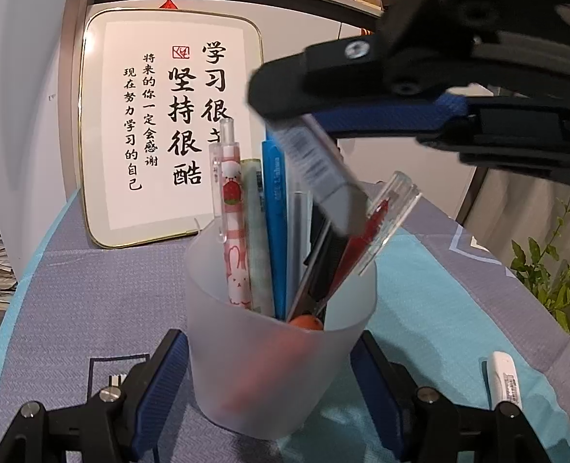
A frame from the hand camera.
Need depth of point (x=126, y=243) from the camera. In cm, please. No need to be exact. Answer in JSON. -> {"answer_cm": 23}
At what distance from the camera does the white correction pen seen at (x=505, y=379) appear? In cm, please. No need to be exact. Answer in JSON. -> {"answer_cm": 16}
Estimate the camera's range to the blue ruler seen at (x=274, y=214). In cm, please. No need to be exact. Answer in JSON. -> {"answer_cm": 13}
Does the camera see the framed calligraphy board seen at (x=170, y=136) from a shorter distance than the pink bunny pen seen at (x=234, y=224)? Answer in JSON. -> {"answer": false}
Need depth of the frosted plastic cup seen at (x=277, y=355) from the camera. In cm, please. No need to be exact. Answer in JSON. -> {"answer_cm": 9}
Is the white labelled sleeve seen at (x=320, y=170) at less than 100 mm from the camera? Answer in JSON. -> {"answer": true}
